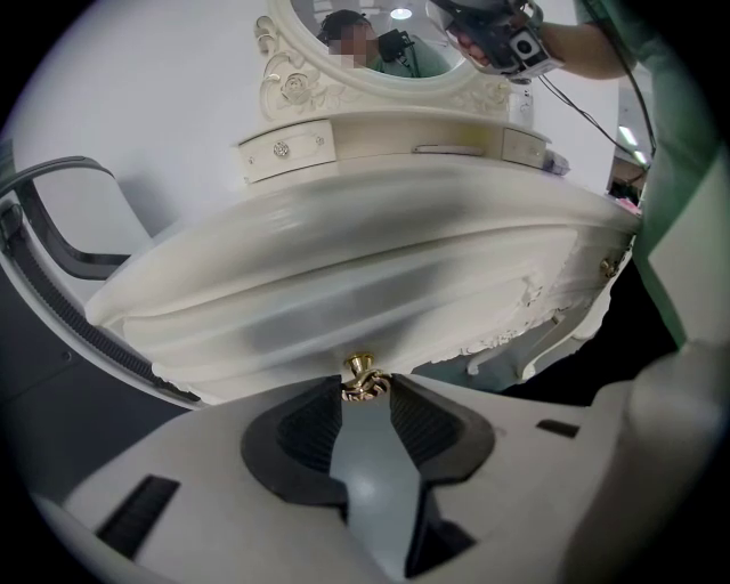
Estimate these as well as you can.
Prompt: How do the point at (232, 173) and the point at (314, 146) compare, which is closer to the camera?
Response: point at (314, 146)

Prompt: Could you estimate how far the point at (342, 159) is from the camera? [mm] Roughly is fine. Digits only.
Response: 300

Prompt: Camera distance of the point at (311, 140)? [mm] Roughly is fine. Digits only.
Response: 235

